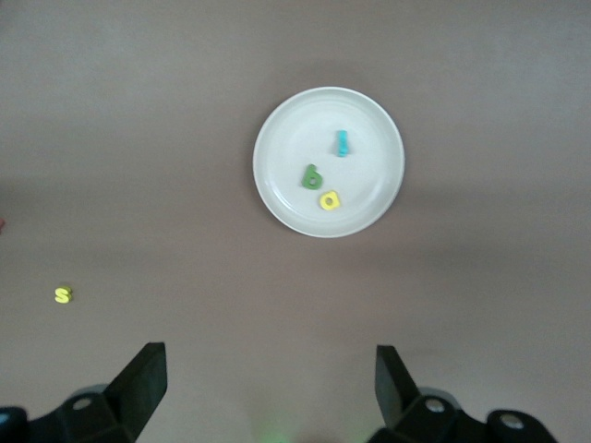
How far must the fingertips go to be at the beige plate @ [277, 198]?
about 34.4 centimeters
